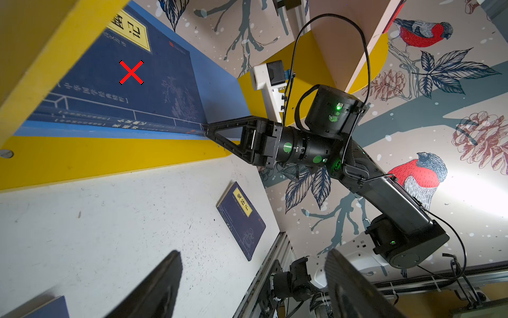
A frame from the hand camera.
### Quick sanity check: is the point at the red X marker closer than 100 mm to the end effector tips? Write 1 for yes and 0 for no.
0

